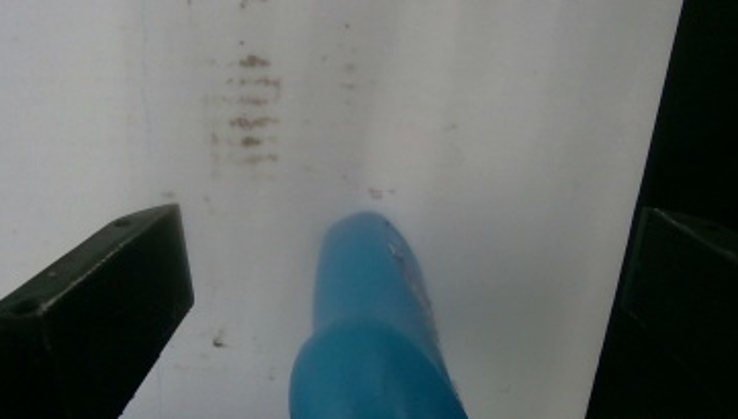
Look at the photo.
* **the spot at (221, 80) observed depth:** 0.254 m
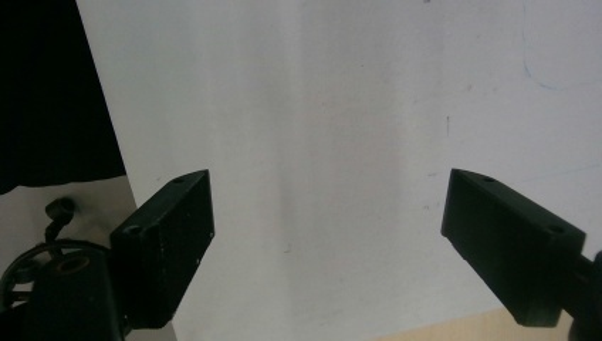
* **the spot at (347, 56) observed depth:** 0.216 m
